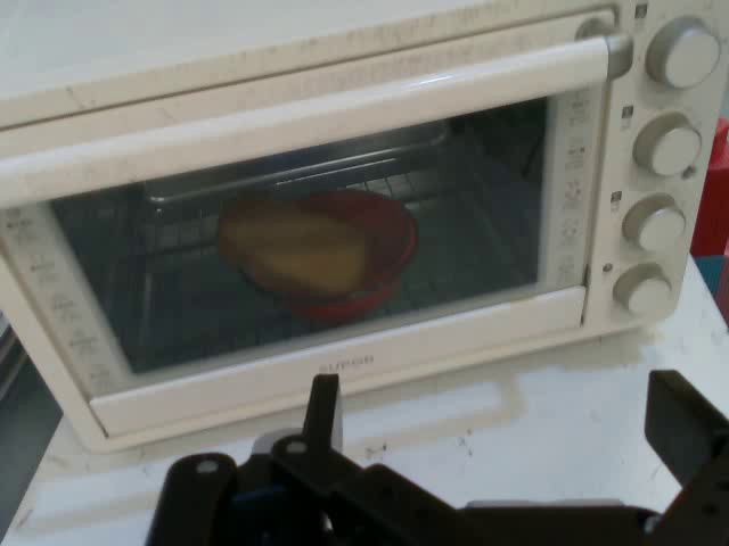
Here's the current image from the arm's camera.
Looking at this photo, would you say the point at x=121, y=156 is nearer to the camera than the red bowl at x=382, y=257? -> yep
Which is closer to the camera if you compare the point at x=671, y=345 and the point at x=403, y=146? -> the point at x=403, y=146
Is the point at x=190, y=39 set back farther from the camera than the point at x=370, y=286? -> nope
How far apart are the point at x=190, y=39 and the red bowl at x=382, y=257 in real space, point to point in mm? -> 197 millimeters
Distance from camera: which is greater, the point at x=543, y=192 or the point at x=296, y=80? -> the point at x=543, y=192
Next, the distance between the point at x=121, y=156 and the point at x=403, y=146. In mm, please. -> 183 millimeters
